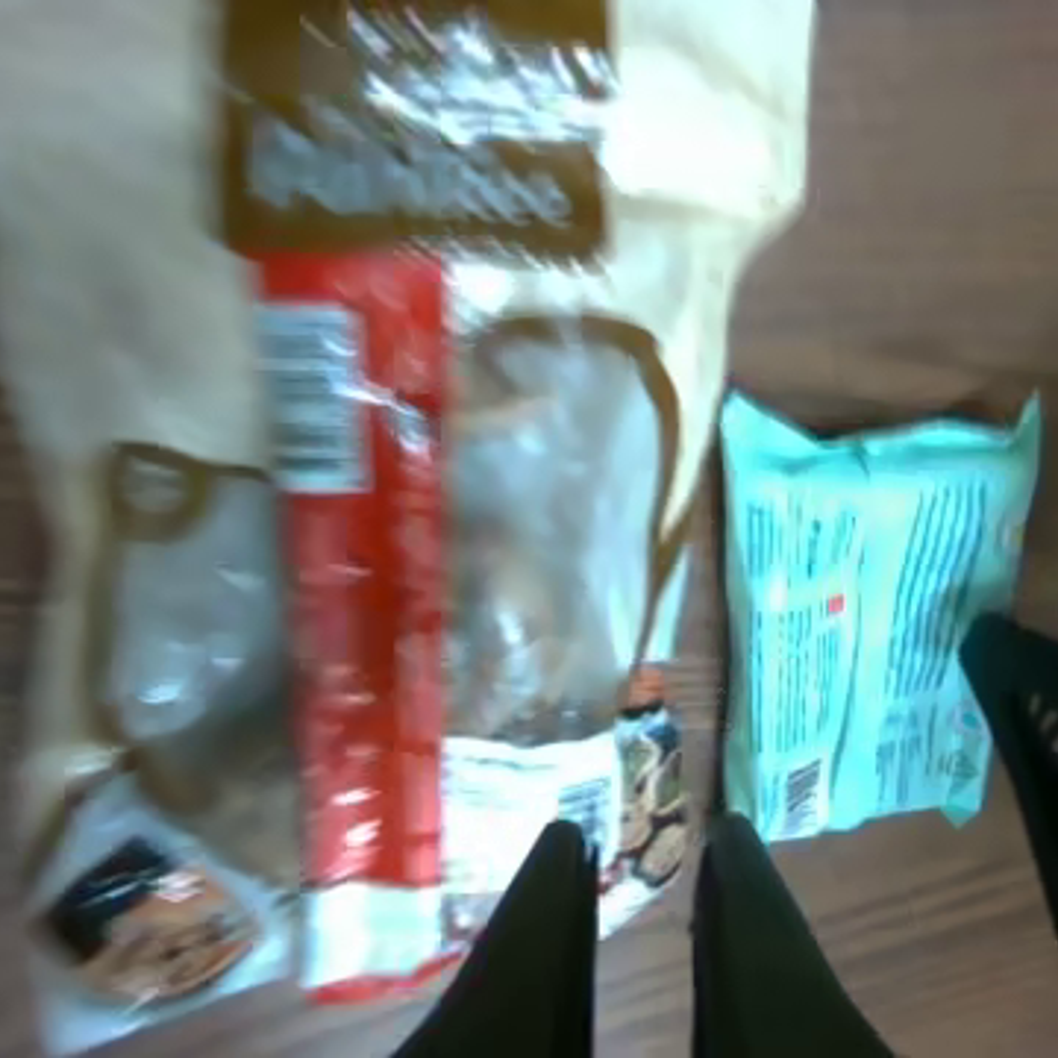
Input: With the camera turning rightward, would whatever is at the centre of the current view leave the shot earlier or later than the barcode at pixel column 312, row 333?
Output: later
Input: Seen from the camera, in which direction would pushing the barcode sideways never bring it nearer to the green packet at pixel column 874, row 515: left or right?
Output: left
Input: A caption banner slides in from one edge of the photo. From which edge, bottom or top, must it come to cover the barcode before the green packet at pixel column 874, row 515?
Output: top
